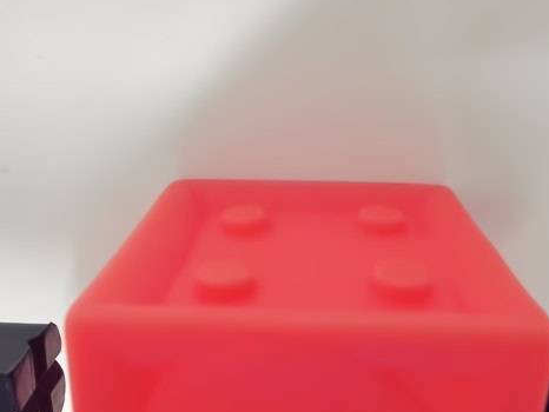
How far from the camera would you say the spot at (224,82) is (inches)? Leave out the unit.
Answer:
4.2
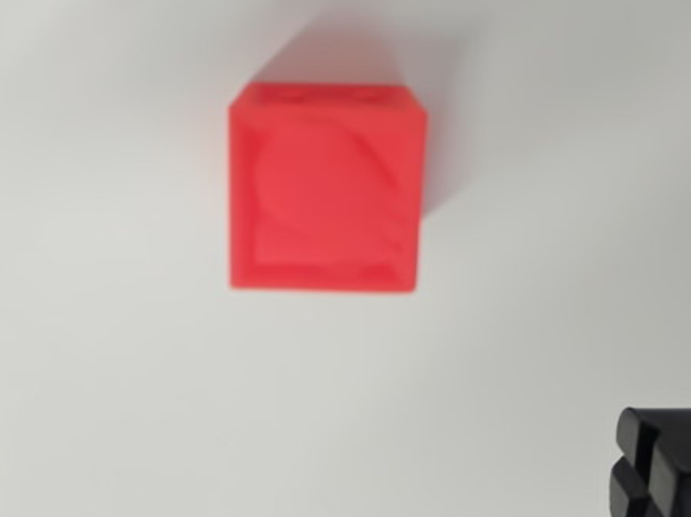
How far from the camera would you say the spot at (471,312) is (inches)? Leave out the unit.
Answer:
11.3
